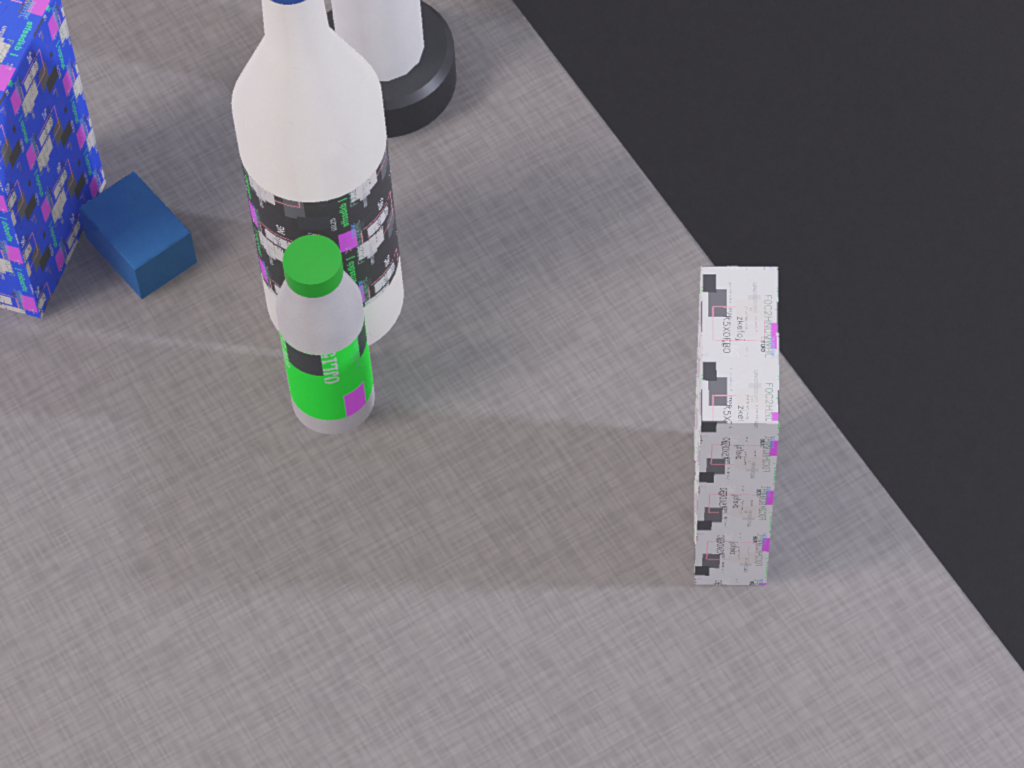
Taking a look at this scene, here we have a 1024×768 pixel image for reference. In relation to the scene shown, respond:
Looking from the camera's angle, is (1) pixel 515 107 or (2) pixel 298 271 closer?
(2) pixel 298 271

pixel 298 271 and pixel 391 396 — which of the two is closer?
pixel 298 271

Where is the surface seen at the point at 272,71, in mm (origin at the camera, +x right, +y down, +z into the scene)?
(-118, -153, 1583)

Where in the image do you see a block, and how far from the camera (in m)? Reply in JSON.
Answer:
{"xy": [138, 235], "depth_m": 1.773}

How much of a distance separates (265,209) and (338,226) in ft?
0.127

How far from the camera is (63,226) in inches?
70.08

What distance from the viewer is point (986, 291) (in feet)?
8.766

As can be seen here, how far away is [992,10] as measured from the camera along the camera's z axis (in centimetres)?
281.9

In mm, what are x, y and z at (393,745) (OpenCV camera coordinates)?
(-61, 185, 1648)

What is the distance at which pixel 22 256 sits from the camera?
5.676 feet

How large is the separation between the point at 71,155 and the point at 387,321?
0.640 ft

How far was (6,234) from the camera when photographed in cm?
171.5

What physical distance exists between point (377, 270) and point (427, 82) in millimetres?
149

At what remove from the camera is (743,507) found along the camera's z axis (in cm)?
161.4

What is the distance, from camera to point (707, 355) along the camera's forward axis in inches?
61.43

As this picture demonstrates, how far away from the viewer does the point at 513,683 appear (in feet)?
5.457

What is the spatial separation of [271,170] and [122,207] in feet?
0.612

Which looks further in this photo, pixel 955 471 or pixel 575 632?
pixel 955 471
